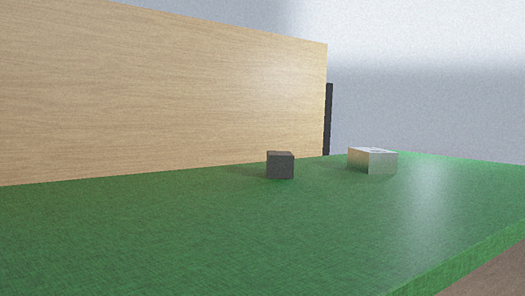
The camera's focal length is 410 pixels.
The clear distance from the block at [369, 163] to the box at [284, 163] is 16.2 centimetres.
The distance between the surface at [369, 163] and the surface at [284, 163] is 20.1 centimetres.
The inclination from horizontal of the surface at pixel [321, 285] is 0 deg.
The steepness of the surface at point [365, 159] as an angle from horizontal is 90 deg.
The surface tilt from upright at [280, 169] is 0 deg.
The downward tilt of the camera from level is 6 deg.
